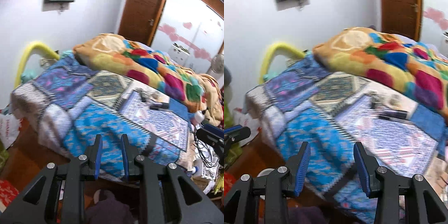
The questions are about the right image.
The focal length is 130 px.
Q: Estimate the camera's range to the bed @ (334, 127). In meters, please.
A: About 0.389 m from the camera.
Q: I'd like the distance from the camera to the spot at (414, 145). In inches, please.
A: Its depth is about 12.3 in.
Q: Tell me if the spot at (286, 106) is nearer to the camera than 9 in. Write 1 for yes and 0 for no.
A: 0
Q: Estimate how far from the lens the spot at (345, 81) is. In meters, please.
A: Around 0.550 m.
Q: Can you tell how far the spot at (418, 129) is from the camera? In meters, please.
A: The camera is 0.344 m from the spot at (418, 129).
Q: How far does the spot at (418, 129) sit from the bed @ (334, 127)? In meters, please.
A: It's about 0.276 m.
